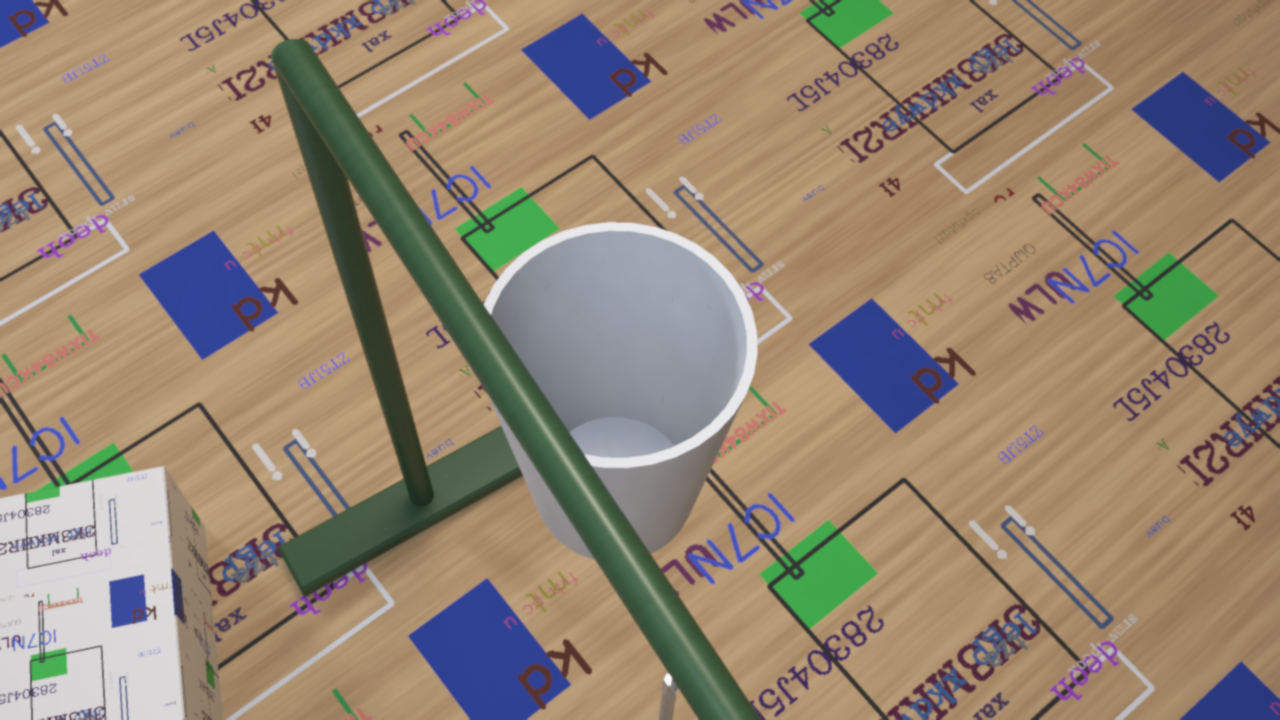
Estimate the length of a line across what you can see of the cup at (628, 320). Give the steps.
Physical span ≈ 8.3 cm
Edge pixels: (568, 230), (717, 454)
Span in the image = √((717 - 568)² + (454 - 230)²) = 269 px
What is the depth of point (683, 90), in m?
0.924
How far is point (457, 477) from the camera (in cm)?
77.6
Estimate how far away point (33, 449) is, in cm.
79.2
